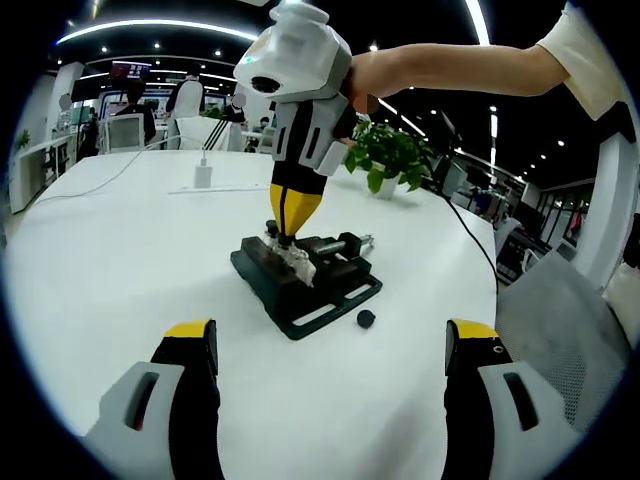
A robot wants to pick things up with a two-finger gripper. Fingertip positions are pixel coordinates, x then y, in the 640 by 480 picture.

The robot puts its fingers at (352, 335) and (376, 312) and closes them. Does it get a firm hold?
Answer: Yes

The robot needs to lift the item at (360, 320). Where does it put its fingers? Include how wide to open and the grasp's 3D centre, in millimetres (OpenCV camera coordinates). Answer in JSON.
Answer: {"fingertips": [[350, 333], [376, 312]], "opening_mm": 49, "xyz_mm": [38, 92, 203]}

